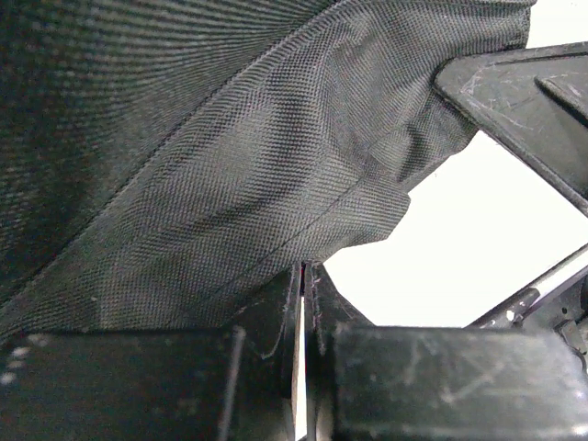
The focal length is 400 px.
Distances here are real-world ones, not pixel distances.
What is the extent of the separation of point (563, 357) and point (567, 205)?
409 mm

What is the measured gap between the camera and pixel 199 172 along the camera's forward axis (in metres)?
0.113

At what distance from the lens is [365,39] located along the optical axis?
0.423ft

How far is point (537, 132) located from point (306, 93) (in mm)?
76

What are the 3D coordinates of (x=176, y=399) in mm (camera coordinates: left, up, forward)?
(10, -15, 33)

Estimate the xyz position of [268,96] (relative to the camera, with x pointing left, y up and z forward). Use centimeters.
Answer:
(0.7, 3.6, 11.6)

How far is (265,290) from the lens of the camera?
0.112 metres

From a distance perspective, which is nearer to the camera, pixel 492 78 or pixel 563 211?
pixel 492 78

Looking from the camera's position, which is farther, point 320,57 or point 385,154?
point 385,154

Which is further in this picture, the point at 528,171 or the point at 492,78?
the point at 528,171

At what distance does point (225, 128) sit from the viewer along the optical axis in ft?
0.369

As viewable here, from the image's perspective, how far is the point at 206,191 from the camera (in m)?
0.116

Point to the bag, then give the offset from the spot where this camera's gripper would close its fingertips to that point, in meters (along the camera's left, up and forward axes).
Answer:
(192,183), offset (0.030, 0.029, -0.037)

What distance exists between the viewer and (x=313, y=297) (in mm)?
105

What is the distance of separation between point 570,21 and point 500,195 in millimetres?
213

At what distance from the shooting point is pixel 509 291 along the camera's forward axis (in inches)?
13.17

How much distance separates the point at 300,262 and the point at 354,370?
102mm

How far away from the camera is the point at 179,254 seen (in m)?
0.119
